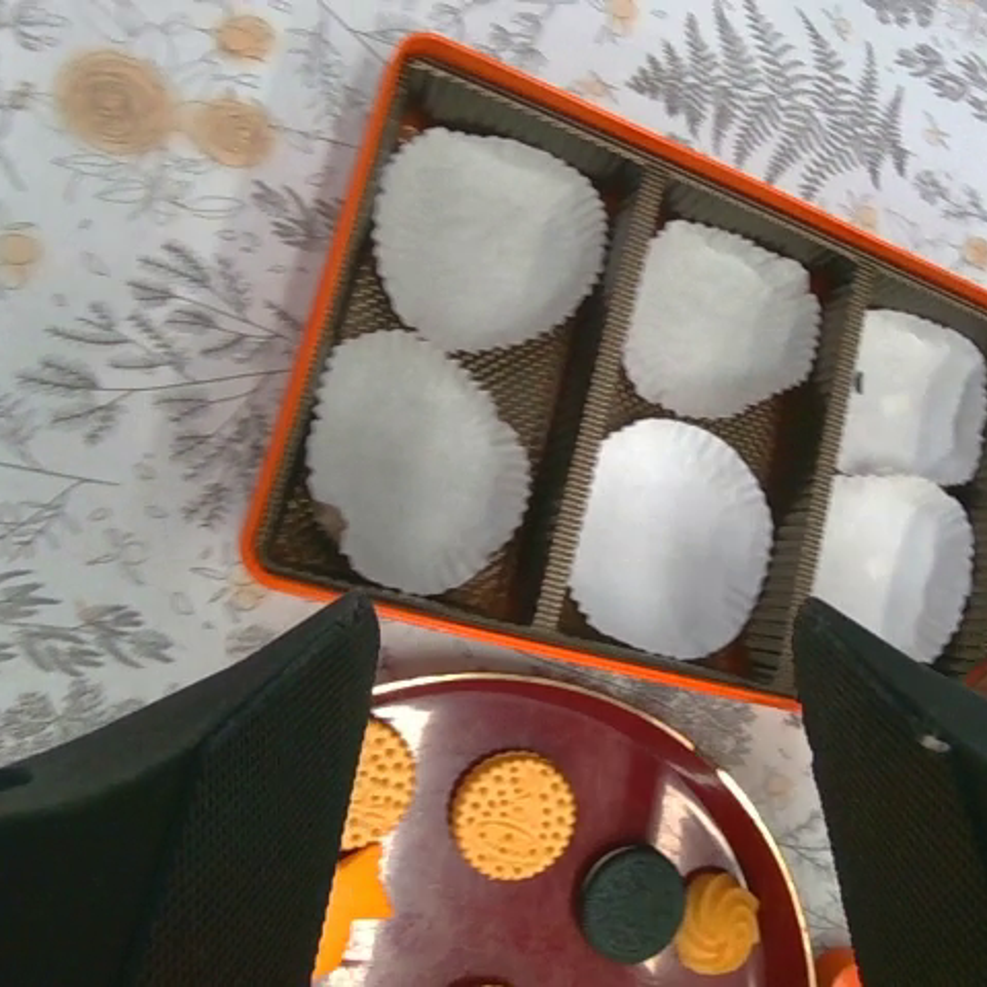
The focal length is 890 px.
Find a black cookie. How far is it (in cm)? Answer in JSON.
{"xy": [630, 895], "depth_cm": 35.4}
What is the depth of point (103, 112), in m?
0.321
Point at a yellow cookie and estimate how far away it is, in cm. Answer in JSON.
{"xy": [720, 924], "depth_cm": 36.9}
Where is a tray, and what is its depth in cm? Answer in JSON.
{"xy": [478, 930], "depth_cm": 34.3}
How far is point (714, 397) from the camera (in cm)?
38.0
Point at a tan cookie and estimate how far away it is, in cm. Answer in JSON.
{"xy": [515, 807], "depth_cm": 34.1}
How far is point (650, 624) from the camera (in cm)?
36.8
